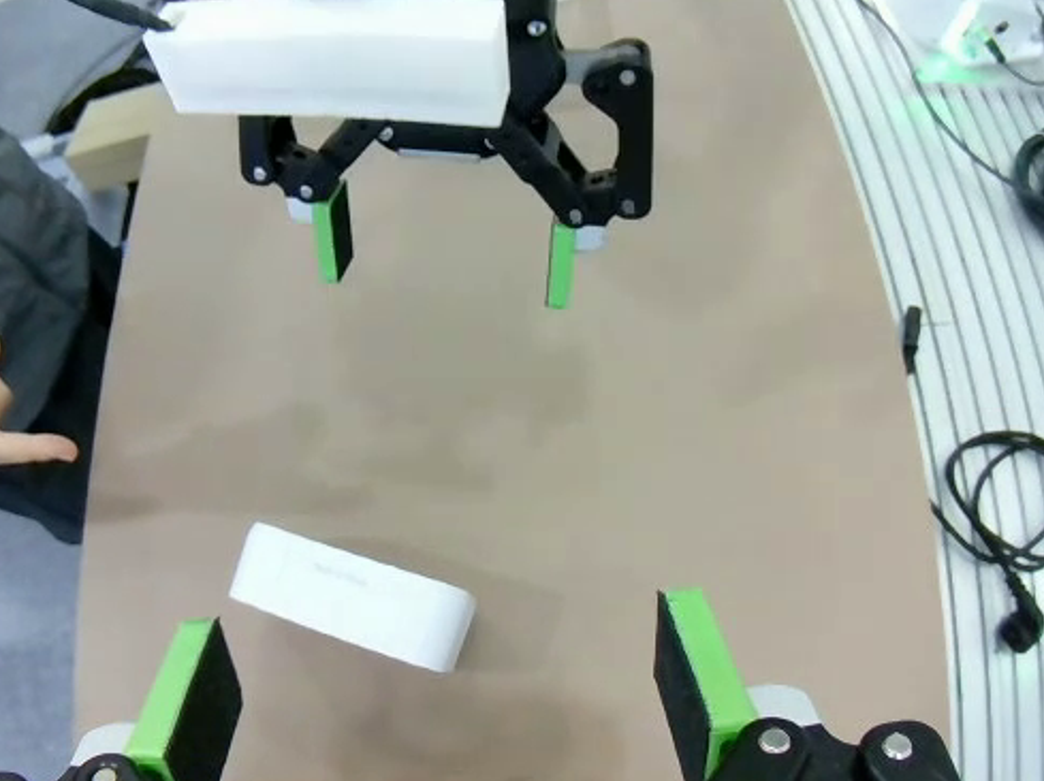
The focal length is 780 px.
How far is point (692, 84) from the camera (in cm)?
58.3
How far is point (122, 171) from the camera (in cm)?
166.9
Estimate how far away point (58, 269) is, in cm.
68.7
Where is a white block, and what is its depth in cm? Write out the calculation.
Position in the image: (408, 617)
Edge pixels: (239, 561), (464, 636)
Span in pixels = sqrt((464 - 239)**2 + (636 - 561)**2) = 237 px
Real span ~ 13.6 cm
Depth = focal length * real span / span in pixels = 780 * 13.6 / 237 = 44.8 cm
